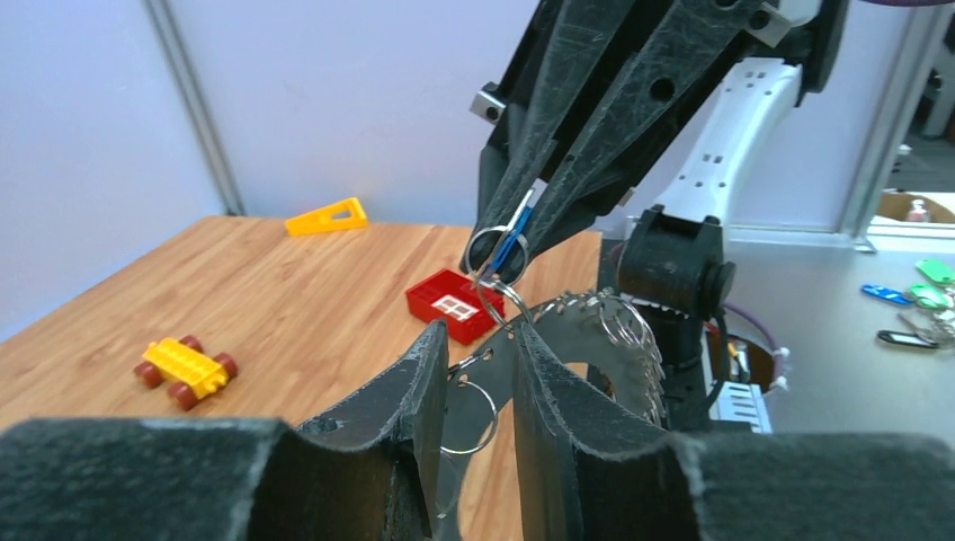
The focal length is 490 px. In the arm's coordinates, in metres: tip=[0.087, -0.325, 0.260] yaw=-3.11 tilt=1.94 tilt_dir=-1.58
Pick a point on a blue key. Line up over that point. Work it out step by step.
Blue key: at (515, 232)
Where the gripper would land: below the picture
Gap right in the picture ~ 0.012 m
Gap up in the picture ~ 0.013 m
Picture right, in the arm's axes = (cos(yaw), sin(yaw)) = (cos(-3.11), sin(-3.11)) = (-1.000, -0.032)
Picture up, in the arm's axes = (-sin(yaw), cos(yaw)) = (0.032, -1.000)
Move = gap right * picture right + gap up * picture up = 0.012 * (-1.000, -0.032) + 0.013 * (0.032, -1.000) = (-0.012, -0.013) m
Target = tip + move = (0.087, -0.325) + (-0.012, -0.013) = (0.075, -0.338) m
Distance to move = sqrt((-0.012)**2 + (-0.013)**2) = 0.018 m
Lined up to begin with (within 0.02 m)? 0.018 < 0.02, so yes
